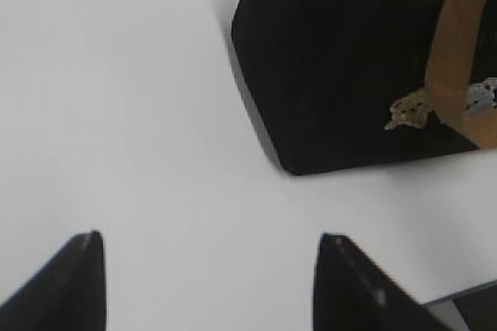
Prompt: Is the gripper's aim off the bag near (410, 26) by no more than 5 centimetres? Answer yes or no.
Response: No

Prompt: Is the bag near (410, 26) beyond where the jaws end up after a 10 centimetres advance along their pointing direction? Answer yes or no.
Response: Yes

